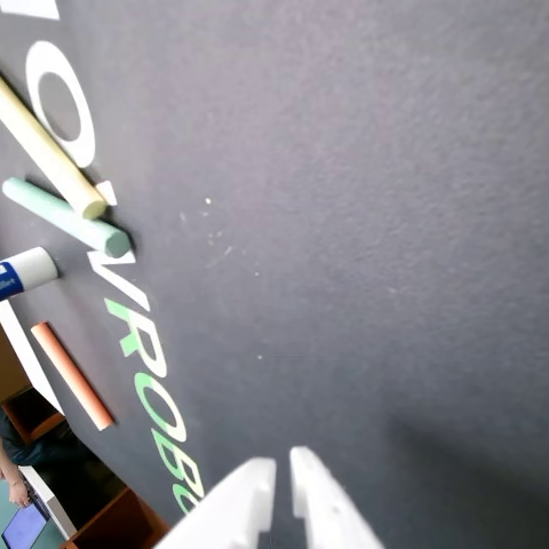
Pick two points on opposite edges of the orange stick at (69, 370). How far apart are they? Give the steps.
Real span ≈ 8.0 cm
Edges: (37, 324), (107, 425)
Span in the image = √((107 - 37)² + (425 - 324)²) = 123 px
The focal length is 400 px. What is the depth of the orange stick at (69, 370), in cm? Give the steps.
Distance = focal length · real span / span in the image = 400 · 8.0 / 123 = 26.0 cm
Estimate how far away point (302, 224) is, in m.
0.086
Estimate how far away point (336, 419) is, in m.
0.107
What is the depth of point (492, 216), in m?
0.061
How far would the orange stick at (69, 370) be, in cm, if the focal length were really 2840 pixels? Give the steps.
Distance = focal length · real span / span in the image = 2840 · 8.0 / 123 = 184.7 cm
